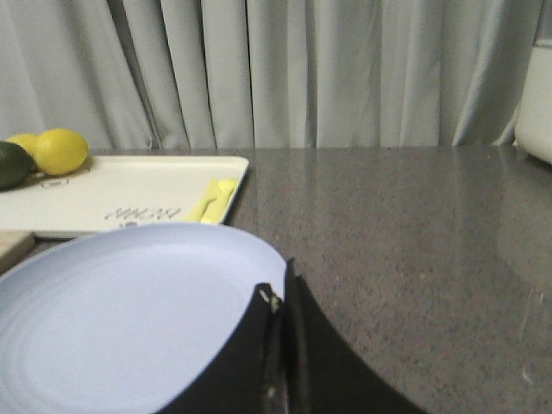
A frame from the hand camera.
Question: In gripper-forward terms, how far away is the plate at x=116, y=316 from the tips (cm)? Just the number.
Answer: 17.2

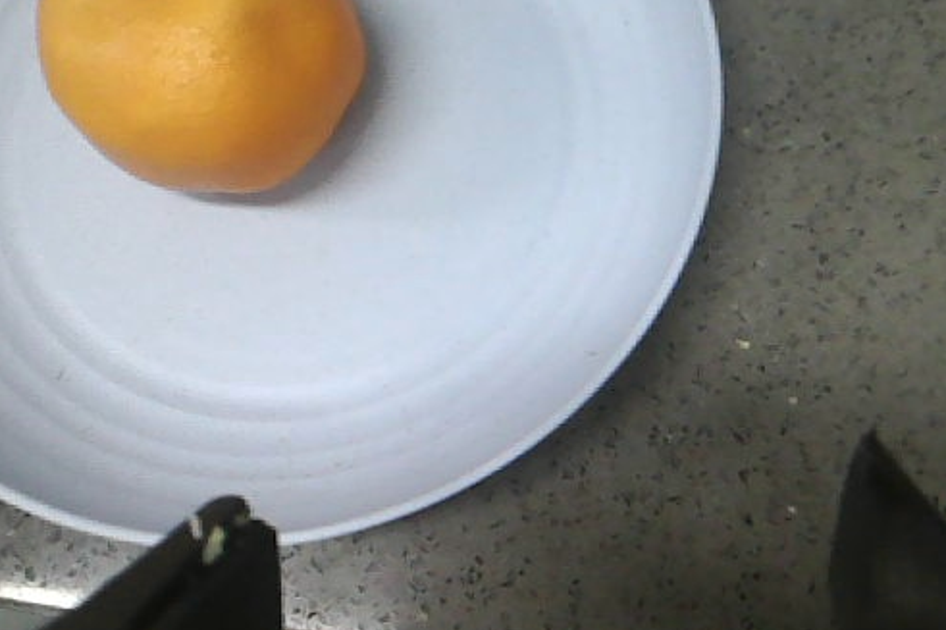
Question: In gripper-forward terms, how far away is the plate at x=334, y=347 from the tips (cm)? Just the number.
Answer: 12.7

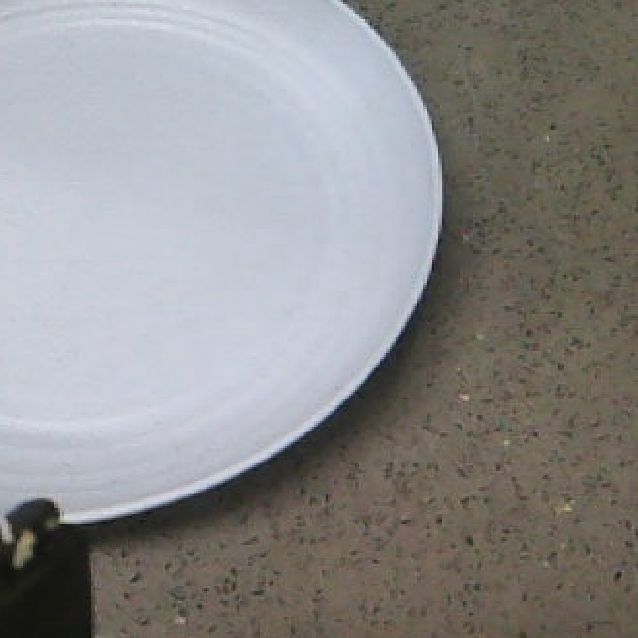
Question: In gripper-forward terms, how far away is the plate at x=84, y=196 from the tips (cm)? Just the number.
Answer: 21.8

